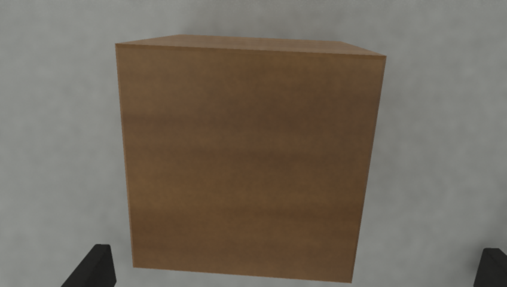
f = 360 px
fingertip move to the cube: 12 millimetres left / 49 millimetres up / 32 millimetres back
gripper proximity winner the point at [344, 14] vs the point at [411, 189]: the point at [411, 189]
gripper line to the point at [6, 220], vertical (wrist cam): 8 millimetres up
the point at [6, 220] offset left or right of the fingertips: 88 millimetres left
